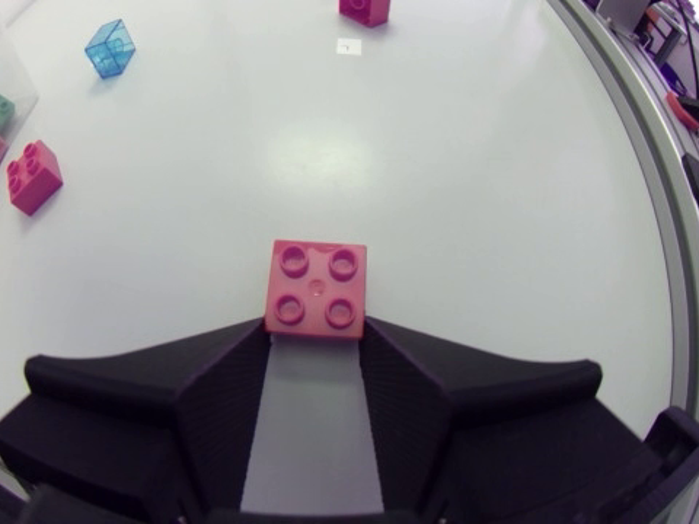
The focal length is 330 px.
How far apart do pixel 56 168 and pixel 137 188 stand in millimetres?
68

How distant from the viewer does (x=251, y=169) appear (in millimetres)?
139

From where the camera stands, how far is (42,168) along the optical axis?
11.2 cm

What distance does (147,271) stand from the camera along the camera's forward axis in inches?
4.74

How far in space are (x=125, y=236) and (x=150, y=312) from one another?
39mm

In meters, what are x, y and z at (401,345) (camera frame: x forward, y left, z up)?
(0.075, -0.012, -0.020)

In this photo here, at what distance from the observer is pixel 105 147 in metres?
0.139

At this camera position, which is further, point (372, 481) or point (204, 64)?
point (204, 64)

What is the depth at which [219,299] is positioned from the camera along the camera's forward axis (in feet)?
0.394

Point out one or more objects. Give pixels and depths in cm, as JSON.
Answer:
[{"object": "red brick", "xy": [319, 288], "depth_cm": 11.2}]

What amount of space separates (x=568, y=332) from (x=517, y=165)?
87mm

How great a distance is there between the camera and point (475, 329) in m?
0.123

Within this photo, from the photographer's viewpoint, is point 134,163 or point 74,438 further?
point 134,163

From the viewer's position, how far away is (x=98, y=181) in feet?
0.433

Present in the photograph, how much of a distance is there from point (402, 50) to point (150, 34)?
19.2 cm

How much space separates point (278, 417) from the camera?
10.8cm

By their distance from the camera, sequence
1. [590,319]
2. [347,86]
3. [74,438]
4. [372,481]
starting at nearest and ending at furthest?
1. [74,438]
2. [372,481]
3. [590,319]
4. [347,86]

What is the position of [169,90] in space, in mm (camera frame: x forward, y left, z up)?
(154, 104, 100)
